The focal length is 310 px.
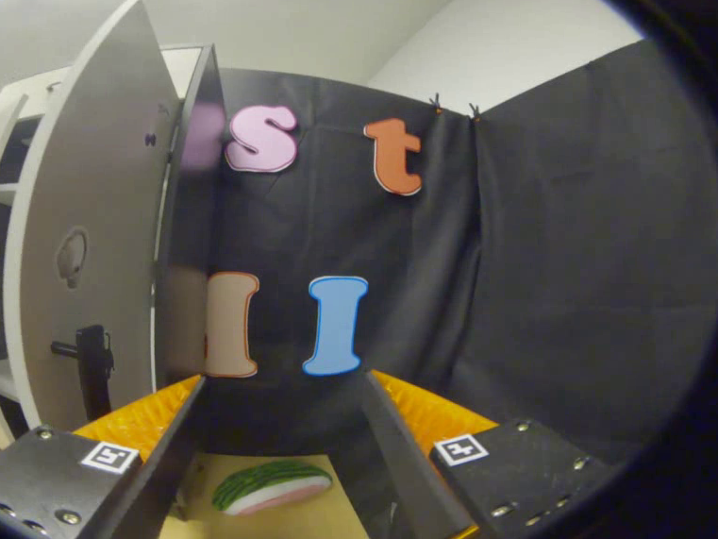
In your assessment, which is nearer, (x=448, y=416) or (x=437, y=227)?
(x=448, y=416)

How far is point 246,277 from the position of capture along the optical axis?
705mm

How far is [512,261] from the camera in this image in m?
0.827

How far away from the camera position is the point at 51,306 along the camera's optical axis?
118 mm

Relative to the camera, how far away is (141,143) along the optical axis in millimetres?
235

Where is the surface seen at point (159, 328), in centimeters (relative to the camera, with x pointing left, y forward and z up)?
(25.4, 32.6, -9.5)

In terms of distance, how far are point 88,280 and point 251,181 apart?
59.8 cm

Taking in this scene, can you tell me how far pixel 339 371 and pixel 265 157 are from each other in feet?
2.269

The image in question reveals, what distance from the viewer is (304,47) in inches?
60.62

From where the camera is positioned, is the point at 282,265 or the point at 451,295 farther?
the point at 451,295

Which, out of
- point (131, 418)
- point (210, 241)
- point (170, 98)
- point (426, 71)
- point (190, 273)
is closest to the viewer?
point (131, 418)

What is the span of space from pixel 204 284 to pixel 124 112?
49.6 cm

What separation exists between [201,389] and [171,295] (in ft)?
0.963

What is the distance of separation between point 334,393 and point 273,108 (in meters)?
0.939

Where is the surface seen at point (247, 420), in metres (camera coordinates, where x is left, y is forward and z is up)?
(0.287, 0.728, -0.502)

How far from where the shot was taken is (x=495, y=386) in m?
0.781

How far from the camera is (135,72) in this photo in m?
0.173

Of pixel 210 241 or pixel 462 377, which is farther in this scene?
pixel 462 377

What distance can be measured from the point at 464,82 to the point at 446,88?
122 millimetres

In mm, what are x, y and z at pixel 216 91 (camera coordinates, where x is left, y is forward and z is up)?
(265, 464, 417)

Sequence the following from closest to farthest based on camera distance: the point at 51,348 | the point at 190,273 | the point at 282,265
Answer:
1. the point at 51,348
2. the point at 190,273
3. the point at 282,265

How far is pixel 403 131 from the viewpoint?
86.4cm

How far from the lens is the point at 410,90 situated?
140.6 cm
